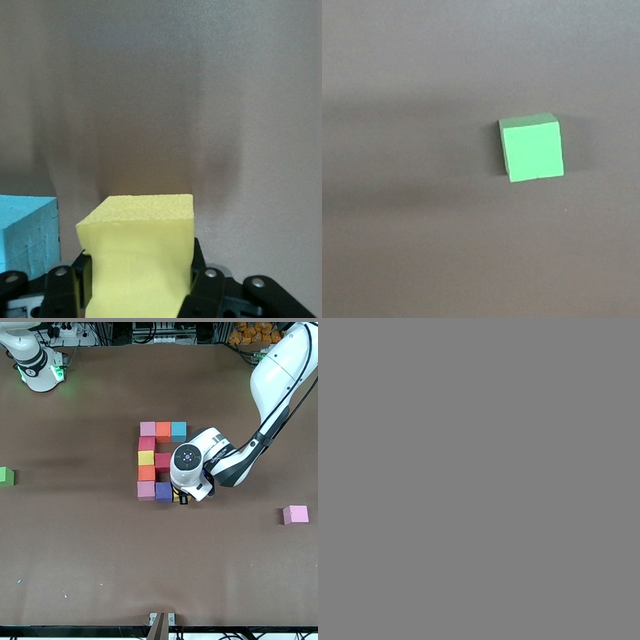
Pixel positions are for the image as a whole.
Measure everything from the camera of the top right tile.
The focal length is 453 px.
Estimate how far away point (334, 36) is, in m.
0.499
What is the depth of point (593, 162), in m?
0.542
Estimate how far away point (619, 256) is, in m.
0.580
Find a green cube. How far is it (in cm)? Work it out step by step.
Location: (529, 146)
Edge pixels: (527, 115), (536, 179)
Size in pixels = sqrt((536 - 527)^2 + (179 - 115)^2) = 65 px
Physical size ≈ 7.2 cm
Distance = focal length * physical size / size in pixels = 453 * 7.2 / 65 = 50.2 cm
